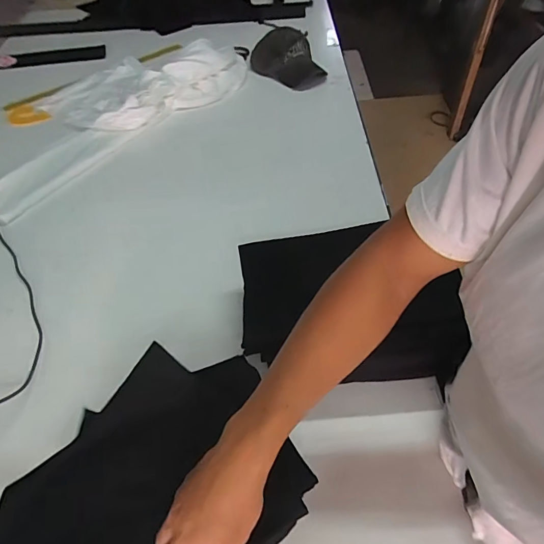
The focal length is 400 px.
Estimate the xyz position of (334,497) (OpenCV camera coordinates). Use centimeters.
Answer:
(8.3, 29.9, 53.3)

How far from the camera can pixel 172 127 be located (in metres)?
1.065

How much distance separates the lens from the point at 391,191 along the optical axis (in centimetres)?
207.6

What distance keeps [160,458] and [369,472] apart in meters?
0.284

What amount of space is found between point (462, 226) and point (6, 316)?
0.770 metres

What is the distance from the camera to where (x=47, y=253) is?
829 mm

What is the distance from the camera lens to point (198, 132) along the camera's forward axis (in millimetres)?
1072

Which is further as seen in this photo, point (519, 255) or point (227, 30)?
point (227, 30)

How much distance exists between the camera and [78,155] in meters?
0.986

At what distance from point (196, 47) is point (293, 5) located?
16.92 inches

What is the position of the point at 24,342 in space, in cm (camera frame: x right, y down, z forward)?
(-43.2, 12.2, 70.1)

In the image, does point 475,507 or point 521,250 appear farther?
point 475,507

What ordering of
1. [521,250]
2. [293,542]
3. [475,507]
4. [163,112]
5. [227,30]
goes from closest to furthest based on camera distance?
[521,250]
[475,507]
[293,542]
[163,112]
[227,30]

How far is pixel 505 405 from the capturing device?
33.2cm

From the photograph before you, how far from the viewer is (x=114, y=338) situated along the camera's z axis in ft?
2.211

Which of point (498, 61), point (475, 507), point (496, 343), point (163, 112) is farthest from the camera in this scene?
point (498, 61)

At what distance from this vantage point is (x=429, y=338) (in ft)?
1.796

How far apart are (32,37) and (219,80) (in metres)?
0.875

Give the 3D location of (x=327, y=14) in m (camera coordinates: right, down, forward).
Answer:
(0.170, -0.794, 1.239)

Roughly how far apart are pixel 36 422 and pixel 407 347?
0.565 metres

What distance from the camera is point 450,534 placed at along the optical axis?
19.46 inches

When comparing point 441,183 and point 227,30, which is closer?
point 441,183

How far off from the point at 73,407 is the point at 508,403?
1.962 ft
